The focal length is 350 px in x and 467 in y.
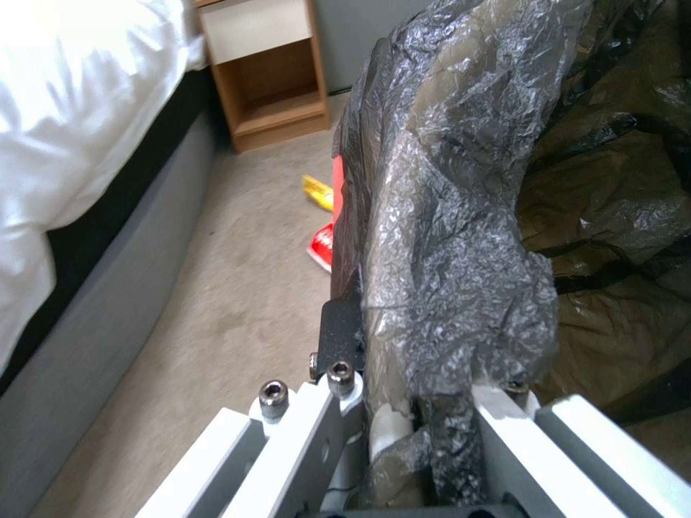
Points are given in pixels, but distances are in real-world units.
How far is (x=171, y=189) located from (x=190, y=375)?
0.43 meters

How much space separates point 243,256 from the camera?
0.93 meters

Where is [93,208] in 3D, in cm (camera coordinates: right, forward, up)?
(-51.8, 71.7, 8.6)

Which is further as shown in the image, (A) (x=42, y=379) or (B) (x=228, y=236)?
(B) (x=228, y=236)

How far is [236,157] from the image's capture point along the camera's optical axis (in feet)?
4.30

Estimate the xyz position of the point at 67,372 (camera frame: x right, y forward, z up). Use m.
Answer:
(-0.497, 0.624, -0.146)

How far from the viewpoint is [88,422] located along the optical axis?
663 mm

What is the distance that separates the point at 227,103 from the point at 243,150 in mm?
139

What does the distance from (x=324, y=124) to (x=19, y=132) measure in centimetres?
90.9

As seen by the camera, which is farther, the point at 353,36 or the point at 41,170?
the point at 353,36

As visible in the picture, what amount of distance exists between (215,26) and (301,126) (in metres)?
0.37

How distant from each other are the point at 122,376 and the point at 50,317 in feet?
0.61

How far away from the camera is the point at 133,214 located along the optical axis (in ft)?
2.69

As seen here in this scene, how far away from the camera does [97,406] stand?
681 mm

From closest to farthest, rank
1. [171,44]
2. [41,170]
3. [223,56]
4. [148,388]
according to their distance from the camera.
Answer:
[41,170]
[148,388]
[171,44]
[223,56]

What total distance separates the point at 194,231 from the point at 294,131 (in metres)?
0.48

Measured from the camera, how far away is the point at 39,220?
1.832 ft

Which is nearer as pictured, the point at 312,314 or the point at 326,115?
the point at 312,314

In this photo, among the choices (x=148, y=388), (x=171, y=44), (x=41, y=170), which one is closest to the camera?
(x=41, y=170)

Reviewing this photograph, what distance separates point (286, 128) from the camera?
4.295 feet

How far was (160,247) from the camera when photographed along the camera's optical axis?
883 millimetres

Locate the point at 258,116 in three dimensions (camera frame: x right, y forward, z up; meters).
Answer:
(-0.332, 1.358, 0.430)

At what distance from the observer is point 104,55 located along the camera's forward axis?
0.71m
